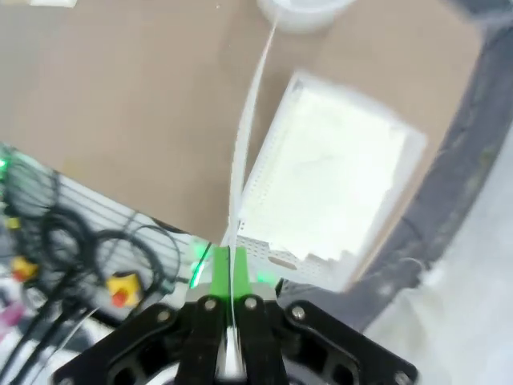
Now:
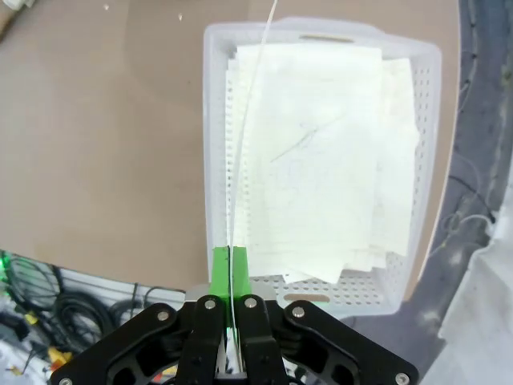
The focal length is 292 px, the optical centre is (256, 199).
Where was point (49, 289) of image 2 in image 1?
[40, 201]
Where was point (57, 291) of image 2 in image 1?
[49, 204]
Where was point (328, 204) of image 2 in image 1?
[317, 206]
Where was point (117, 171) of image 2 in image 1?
[175, 129]
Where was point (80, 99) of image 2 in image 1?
[165, 63]
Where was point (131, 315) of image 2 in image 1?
[113, 244]
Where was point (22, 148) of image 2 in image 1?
[91, 77]
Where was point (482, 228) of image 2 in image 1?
[416, 271]
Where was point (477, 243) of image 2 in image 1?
[407, 282]
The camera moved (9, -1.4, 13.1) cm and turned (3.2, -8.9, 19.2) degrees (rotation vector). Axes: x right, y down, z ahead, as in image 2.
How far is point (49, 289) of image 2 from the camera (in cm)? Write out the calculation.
In image 1: (40, 201)
Lens distortion: too large to triangulate
Depth ≈ 61.2 cm
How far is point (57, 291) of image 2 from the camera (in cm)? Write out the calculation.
In image 1: (49, 204)
Lens distortion: too large to triangulate
Depth ≈ 60.5 cm
